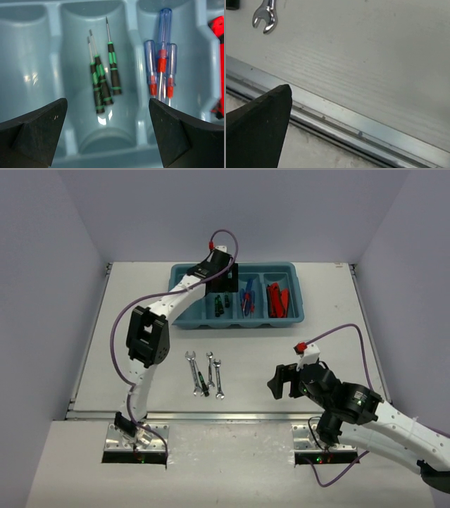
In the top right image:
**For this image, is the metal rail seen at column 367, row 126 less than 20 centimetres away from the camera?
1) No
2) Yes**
1)

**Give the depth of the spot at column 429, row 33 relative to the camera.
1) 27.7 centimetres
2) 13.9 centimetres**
1)

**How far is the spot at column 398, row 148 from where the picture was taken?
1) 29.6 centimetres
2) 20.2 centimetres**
1)

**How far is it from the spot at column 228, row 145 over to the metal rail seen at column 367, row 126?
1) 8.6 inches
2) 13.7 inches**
1)

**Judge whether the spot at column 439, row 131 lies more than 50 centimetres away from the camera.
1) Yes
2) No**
2)

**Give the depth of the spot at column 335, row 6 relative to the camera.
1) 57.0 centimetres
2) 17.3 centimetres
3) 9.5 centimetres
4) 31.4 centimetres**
4)

